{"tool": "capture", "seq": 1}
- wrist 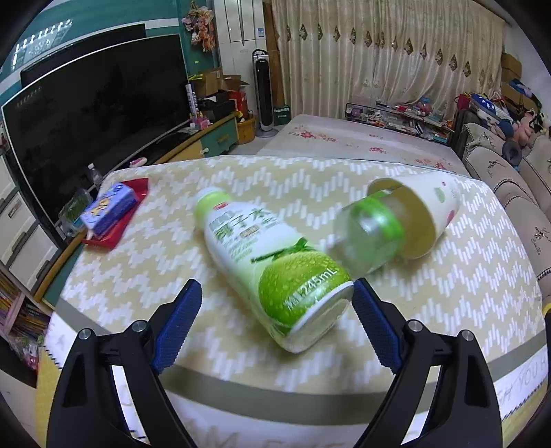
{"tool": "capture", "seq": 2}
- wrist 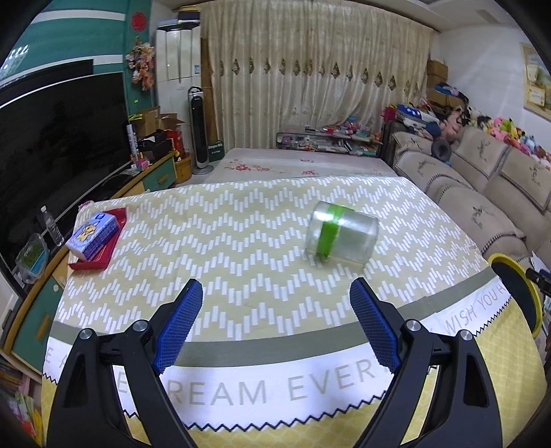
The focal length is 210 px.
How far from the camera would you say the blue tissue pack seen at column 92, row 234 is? 0.202 m
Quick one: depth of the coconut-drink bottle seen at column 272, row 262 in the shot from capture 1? 0.105 m
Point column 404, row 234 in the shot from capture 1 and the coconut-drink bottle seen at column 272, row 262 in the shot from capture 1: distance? 0.095 m
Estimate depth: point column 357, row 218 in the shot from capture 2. 0.208 m
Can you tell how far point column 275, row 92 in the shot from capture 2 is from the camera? 2.246 m
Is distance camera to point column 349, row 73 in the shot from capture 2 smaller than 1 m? no
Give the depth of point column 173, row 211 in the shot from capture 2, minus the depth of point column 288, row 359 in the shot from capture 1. 0.155 m
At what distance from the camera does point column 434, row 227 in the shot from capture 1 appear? 0.117 m
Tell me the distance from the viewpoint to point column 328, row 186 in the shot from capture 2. 0.315 m
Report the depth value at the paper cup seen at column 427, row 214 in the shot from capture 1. 0.120 m
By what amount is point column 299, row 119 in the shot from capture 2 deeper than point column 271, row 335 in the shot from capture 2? 2.331 m
